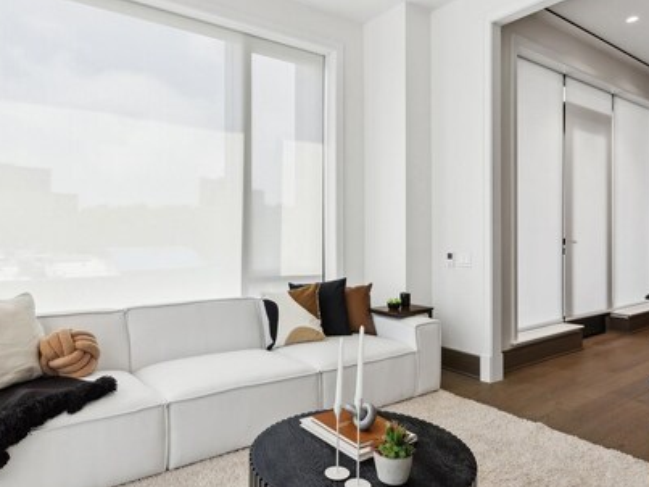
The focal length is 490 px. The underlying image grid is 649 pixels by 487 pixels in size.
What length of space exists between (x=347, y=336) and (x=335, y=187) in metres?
1.37

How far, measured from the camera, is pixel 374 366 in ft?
10.6

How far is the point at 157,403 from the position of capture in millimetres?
2379

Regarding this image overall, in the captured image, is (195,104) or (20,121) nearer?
(20,121)

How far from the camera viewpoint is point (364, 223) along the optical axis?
4474 millimetres

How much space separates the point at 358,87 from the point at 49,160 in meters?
2.61

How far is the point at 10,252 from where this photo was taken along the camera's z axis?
9.61 feet

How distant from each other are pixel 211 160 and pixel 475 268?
2267 millimetres

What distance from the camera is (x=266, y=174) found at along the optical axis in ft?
13.2

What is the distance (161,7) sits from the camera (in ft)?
11.5

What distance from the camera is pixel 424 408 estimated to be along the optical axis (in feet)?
10.7

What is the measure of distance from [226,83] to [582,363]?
3.89 metres

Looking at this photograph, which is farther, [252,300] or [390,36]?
[390,36]

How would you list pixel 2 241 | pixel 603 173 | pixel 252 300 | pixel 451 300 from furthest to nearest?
pixel 603 173
pixel 451 300
pixel 252 300
pixel 2 241

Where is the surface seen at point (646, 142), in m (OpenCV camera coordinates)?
(4.27, -1.33, 6.55)

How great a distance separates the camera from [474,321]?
402 centimetres

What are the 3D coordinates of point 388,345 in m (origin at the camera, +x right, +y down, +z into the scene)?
(0.45, 0.72, 3.42)

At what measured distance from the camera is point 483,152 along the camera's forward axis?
12.9 ft

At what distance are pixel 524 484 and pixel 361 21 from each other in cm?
386

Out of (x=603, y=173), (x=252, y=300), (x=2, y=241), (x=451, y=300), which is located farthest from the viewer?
(x=603, y=173)

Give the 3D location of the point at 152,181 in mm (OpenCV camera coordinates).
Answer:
(-1216, -436, 3471)

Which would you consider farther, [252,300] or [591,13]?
[591,13]

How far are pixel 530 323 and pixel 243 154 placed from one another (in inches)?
127
